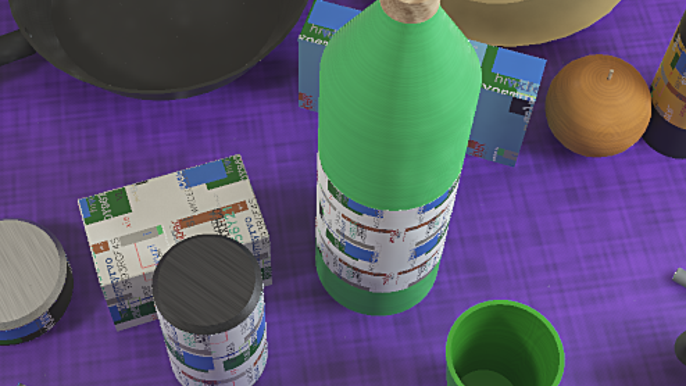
- Say which is nearer to the lens: the spot at x=496, y=29 or the spot at x=483, y=345.
- The spot at x=483, y=345
- Is the cup at pixel x=500, y=367 less than 52 centimetres away from where the picture was taken? (yes/no)
- No
- What is the depth separation between the spot at x=246, y=193 and the spot at x=75, y=4, the farther of the two? Round it.
- Approximately 16 centimetres
- distance camera the spot at x=272, y=297
Round it.
- Approximately 82 centimetres
- Camera-to-spot at x=274, y=357 range? Round it.
- Approximately 80 centimetres
- Tell me how far into the scene the spot at x=252, y=46 sits, measured from the camera. Round it.
- Approximately 92 centimetres
